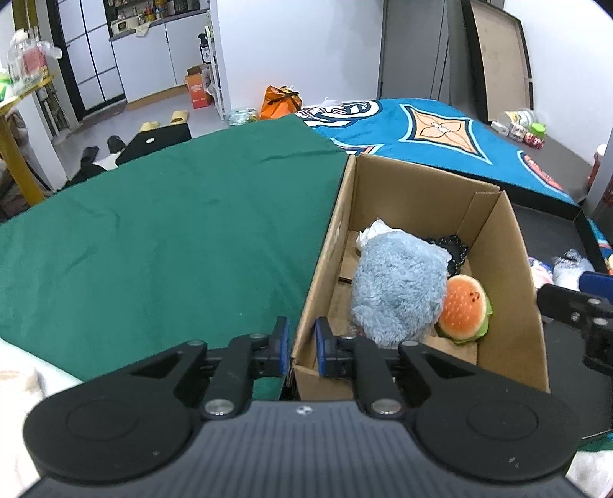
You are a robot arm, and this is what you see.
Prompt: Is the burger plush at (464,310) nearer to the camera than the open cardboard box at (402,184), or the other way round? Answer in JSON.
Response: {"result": "burger plush"}

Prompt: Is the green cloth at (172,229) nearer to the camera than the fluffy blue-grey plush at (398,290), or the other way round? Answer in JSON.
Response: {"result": "fluffy blue-grey plush"}

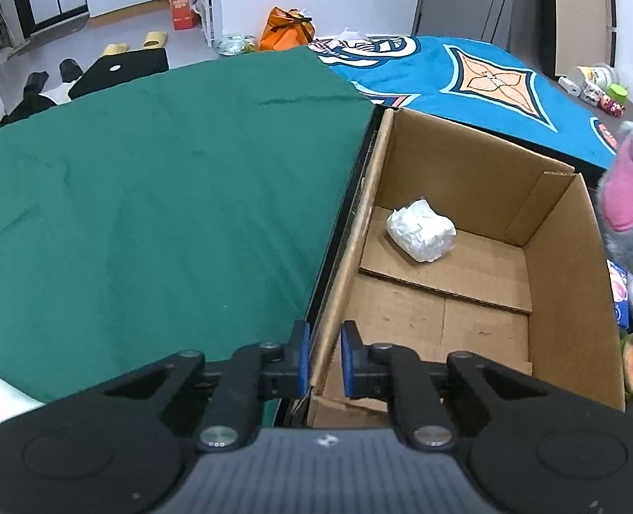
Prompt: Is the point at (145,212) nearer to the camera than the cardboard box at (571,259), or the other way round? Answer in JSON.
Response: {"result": "cardboard box at (571,259)"}

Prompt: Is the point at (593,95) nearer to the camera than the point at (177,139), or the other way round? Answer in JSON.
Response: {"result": "point at (177,139)"}

